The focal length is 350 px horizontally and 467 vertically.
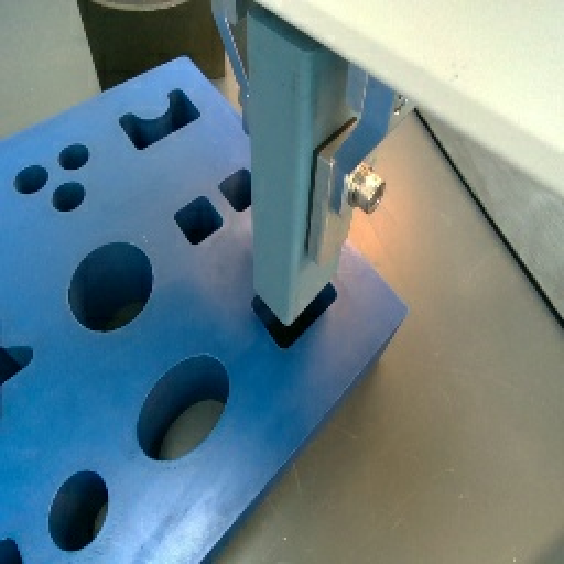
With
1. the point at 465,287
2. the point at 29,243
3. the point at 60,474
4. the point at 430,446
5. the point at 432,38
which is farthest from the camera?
the point at 465,287

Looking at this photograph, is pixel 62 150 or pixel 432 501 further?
pixel 62 150

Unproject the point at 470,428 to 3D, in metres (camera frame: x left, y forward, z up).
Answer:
(-0.126, 0.220, -0.070)

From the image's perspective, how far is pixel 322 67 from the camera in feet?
0.330

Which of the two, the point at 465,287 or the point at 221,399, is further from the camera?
the point at 465,287

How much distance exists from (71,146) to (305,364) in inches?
7.30

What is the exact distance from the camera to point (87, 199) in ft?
0.679

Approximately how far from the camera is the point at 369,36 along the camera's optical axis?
0.232ft

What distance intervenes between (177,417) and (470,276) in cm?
23.3

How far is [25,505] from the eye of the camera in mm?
139

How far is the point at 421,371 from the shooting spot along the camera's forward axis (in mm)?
234

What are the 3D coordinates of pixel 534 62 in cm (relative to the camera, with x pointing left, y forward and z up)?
(-4.7, 6.2, 3.0)

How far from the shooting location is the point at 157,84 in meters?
0.258

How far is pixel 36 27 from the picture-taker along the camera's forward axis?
35.9 centimetres

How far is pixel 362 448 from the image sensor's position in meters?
0.209

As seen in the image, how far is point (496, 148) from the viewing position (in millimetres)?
63

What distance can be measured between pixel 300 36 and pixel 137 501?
0.474ft

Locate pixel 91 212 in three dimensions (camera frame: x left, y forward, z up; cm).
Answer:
(10.9, 20.3, 3.2)

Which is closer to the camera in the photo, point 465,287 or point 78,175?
point 78,175

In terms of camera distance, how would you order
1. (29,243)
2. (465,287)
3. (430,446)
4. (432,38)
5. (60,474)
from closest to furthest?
(432,38), (60,474), (29,243), (430,446), (465,287)

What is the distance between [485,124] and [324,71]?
0.053 metres

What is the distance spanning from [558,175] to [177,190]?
19.5cm

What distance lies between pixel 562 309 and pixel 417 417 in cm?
14.1
